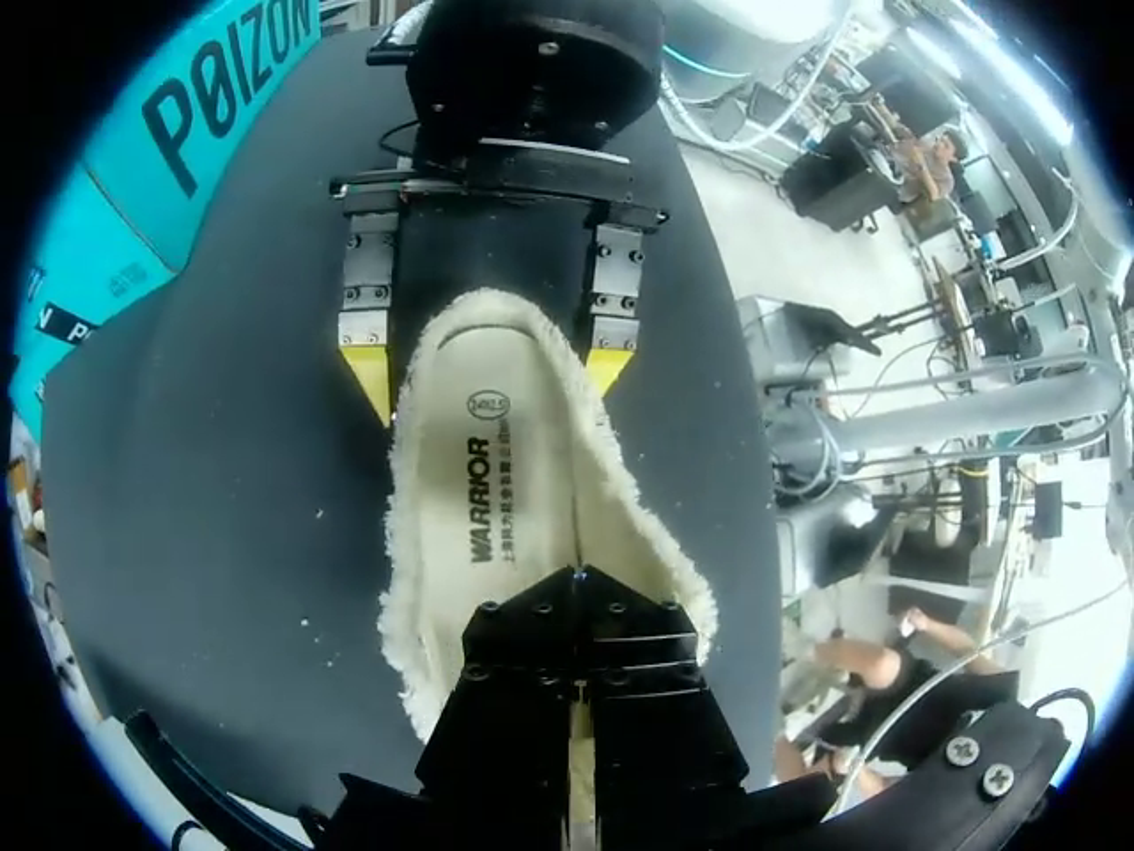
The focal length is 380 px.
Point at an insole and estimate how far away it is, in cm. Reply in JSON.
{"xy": [493, 468], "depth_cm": 14.8}
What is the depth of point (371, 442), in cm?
15.7
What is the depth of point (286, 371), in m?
0.146
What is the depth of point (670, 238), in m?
0.226
